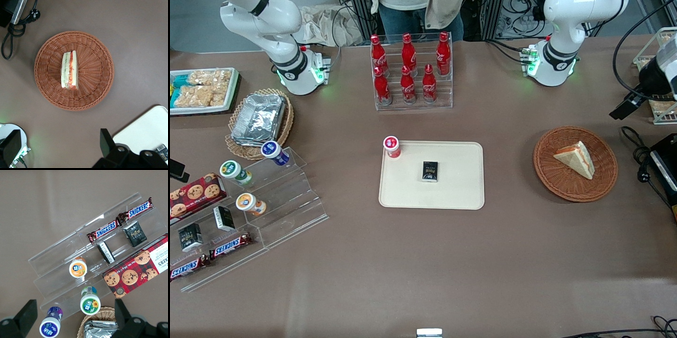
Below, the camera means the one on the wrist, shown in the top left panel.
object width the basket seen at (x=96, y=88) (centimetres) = 29.2
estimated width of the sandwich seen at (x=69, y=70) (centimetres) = 5.6
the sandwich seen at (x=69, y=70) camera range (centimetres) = 45.9
